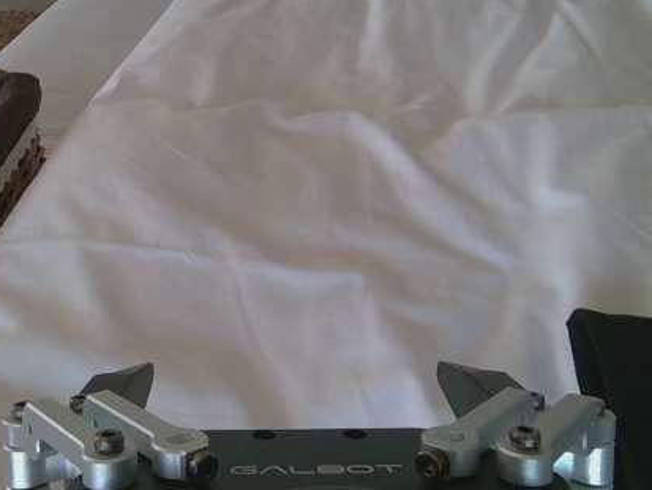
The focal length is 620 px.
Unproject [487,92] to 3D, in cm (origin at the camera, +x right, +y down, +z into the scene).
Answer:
(14.3, -13.7, 57.0)

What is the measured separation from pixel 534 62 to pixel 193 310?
16.86 inches

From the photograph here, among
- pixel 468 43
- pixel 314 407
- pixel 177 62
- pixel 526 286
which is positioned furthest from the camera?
pixel 468 43

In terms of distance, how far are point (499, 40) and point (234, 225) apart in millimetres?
398

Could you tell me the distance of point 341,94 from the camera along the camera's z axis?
1.872 feet

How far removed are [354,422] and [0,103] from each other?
38.4 centimetres

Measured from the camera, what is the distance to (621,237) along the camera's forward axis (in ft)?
1.283

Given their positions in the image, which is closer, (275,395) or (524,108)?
(275,395)

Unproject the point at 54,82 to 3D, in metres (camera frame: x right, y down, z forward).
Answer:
(-0.464, -0.277, 1.015)

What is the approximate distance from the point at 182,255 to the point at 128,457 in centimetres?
25.0

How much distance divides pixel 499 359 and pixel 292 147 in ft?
0.737

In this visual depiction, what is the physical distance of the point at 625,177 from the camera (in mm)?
432

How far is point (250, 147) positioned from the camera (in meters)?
0.463

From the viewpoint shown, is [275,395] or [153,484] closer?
[153,484]

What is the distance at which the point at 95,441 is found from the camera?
12.4 centimetres

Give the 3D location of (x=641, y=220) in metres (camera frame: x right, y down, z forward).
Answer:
(0.192, -0.015, 0.400)

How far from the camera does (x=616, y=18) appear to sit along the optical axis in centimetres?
67.4

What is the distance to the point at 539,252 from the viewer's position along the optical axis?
394 mm

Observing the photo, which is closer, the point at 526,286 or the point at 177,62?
the point at 526,286

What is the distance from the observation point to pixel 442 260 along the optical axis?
0.388m

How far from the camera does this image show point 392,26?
2.232 feet

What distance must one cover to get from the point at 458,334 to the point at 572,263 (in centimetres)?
9.2

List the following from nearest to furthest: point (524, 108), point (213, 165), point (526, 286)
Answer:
point (526, 286) < point (213, 165) < point (524, 108)
